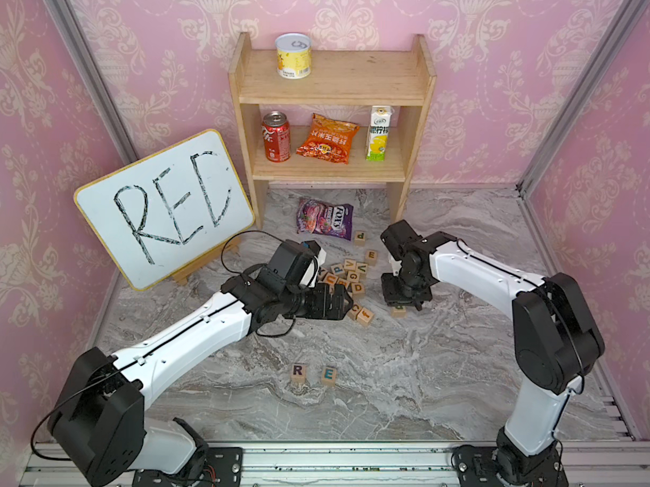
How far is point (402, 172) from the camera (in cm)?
96.2
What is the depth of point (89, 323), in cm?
98.2
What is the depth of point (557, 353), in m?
0.495
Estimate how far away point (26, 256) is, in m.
0.766
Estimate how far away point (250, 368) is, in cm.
88.0
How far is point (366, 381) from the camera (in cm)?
86.2
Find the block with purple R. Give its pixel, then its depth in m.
(299, 373), 0.844 m
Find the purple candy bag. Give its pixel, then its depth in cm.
(314, 216), 110.5 cm
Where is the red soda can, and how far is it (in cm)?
(276, 128), 91.0 cm
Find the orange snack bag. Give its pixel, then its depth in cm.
(332, 140), 98.2 cm
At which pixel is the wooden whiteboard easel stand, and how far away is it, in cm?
(181, 278), 97.6 cm
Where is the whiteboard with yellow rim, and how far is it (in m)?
(160, 212), 0.915 m
